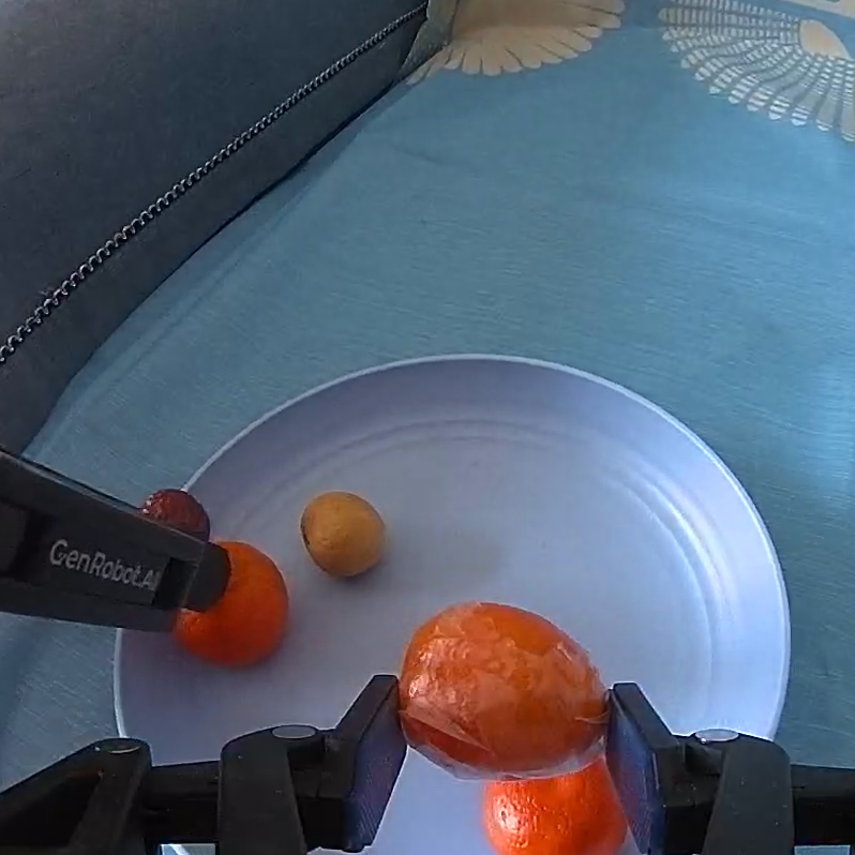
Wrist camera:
- To bring the small tan fruit at x=343, y=529 to the plate at x=515, y=481, is the motion to the right or to the left in the image?
= right
- For grasp planning: is the width of the small tan fruit at x=343, y=529 more than 1 centimetre?
= yep
